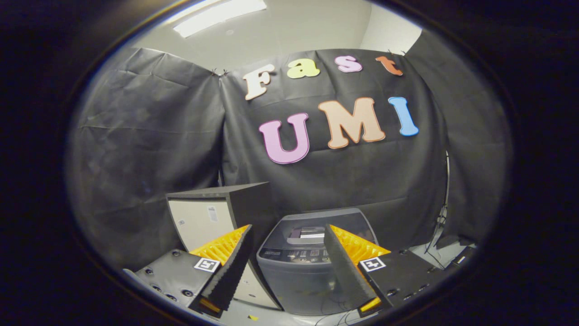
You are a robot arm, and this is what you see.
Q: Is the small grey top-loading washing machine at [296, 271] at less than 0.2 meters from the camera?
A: nope
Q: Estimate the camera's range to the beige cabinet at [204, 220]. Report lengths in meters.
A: 0.394 meters
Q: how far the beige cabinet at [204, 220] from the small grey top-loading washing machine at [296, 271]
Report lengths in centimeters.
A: 33.5 centimeters
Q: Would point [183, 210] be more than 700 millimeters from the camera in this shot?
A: nope
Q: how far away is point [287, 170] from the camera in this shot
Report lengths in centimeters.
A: 82.1 centimeters
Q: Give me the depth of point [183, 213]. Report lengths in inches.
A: 16.6 inches
